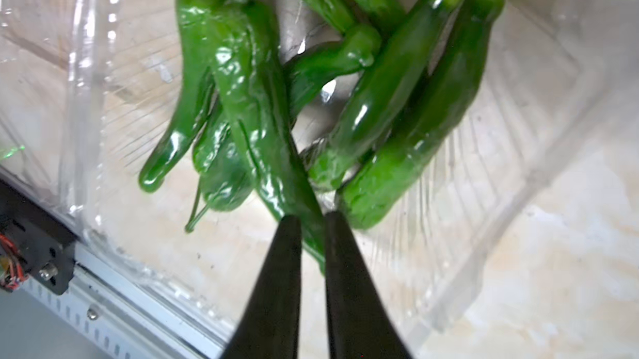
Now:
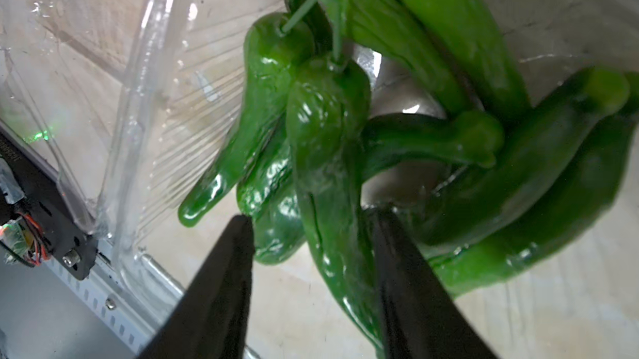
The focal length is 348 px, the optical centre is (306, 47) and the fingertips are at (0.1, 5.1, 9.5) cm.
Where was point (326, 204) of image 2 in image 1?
[255, 128]
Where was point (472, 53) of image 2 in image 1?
out of view
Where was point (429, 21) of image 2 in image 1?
out of view
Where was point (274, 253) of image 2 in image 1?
[225, 196]
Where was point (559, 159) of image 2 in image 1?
[426, 53]
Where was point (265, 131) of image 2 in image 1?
[207, 86]
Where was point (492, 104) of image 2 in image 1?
[375, 21]
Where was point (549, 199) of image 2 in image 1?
[429, 92]
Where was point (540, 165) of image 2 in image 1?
[411, 60]
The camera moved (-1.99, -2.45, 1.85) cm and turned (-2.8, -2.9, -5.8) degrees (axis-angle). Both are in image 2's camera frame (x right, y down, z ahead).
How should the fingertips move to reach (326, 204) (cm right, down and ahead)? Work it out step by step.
Match in image 1: (255, 128)
Lens distortion: small
Without the rotation = (255, 128) rotated by (2.8, 2.9, 5.8) degrees = (266, 105)
Parallax in y = 105 − 204 = -99 px
Pixels from centre = 105 − 47 = 58 px
Depth = (focal length × move down − pixels from centre × move ahead) ÷ parallax = (348 × (-2.45) − 58 × 1.85) ÷ (-99) = (-852.6 − 107.3) ÷ (-99) = -959.9 ÷ (-99) = 9.7 cm
Right of the camera ≈ 0.6 cm
Down from the camera ≈ 4.1 cm
From the fingertips = (right, down, depth) − fingertips = (0.6, 4.1, 9.7) − (0.1, 5.1, 9.5) = (0.5, -1.0, 0.2) cm
Is that point where the fingertips would close? maybe
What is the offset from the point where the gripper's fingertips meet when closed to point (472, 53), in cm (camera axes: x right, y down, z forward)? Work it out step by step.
Match in image 1: out of view, so can't triangulate
Estimated depth ≈ 8.5 cm
Right of the camera = (x − centre x) × depth ÷ focal length = (472 − 306) × 8.5 ÷ 348 = 4.1 cm
Down from the camera = (y − centre y) × depth ÷ focal length = (53 − 47) × 8.5 ÷ 348 = 0.1 cm
From the fingertips = (right, down, depth) − fingertips = (4.1, 0.1, 8.5) − (0.1, 5.1, 9.5) = (4.0, -5.0, -1.0) cm
Is that point where the fingertips would close? no
